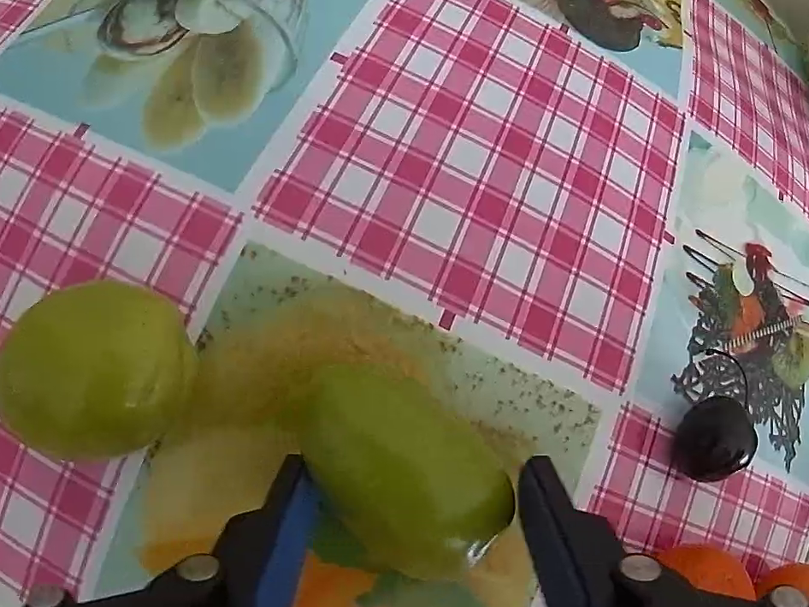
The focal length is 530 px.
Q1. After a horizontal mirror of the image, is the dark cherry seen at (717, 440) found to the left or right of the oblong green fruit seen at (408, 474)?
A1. left

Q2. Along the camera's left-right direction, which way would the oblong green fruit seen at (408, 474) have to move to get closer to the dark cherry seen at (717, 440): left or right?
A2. right

